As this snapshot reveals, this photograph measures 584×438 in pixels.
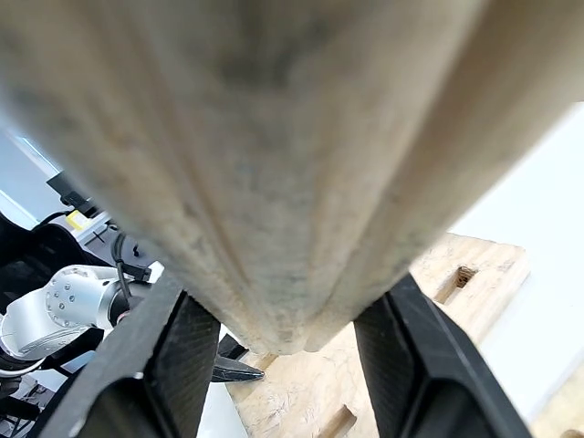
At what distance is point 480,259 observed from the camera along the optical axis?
0.707 ft

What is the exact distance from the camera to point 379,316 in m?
0.067

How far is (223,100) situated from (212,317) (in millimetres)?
59

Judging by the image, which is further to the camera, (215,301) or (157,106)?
(215,301)

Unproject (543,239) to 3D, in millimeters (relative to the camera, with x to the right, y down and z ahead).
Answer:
(209, 2, 227)

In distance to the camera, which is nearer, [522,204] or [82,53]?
[82,53]

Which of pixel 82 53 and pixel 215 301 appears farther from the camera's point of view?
pixel 215 301

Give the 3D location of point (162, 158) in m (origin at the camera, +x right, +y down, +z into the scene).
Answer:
(-0.018, -0.011, 0.040)

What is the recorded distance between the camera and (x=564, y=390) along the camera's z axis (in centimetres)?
14.1

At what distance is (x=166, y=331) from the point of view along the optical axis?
0.059 meters

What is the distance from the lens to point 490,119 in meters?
0.037

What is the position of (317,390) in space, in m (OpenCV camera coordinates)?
(0.021, 0.114, 0.208)

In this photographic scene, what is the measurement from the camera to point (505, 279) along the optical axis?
19.8 centimetres

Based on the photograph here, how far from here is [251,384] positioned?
248 mm

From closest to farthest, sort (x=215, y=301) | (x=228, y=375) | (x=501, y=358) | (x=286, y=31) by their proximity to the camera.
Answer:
(x=286, y=31)
(x=215, y=301)
(x=501, y=358)
(x=228, y=375)

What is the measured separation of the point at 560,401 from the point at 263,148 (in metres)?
0.200

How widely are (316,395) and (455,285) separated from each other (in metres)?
0.136

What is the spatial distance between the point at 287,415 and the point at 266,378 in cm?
4.3

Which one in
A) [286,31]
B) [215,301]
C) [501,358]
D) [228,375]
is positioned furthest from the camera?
[228,375]

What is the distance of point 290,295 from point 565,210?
292mm

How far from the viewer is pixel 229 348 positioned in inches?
11.78

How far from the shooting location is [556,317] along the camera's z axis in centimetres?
18.4
